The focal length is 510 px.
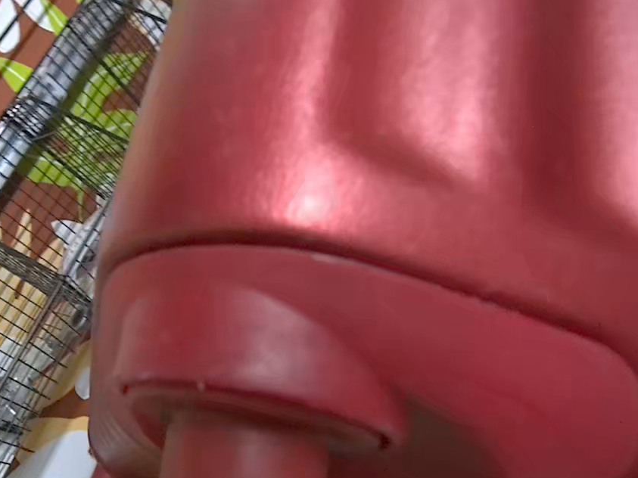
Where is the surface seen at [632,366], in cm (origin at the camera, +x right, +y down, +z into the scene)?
(3.8, 1.6, 7.3)

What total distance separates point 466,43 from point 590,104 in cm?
1.8

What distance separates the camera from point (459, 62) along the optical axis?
2.86 inches

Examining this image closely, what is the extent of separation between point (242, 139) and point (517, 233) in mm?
35

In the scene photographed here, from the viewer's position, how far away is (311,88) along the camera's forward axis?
0.067m

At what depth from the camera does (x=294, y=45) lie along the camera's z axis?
0.224 feet

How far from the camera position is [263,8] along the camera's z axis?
70mm

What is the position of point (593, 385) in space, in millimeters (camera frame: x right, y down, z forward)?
(33, 18, 71)

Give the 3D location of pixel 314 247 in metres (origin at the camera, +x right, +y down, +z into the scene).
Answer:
(-0.001, 0.001, 0.061)

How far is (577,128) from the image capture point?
0.076m

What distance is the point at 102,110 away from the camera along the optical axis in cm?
53.3

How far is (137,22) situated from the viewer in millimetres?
567

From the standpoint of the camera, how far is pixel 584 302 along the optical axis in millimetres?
70

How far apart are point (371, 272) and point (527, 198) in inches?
0.88

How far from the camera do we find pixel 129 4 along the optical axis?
544 millimetres

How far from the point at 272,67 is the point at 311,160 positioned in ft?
0.043

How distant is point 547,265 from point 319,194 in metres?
0.029
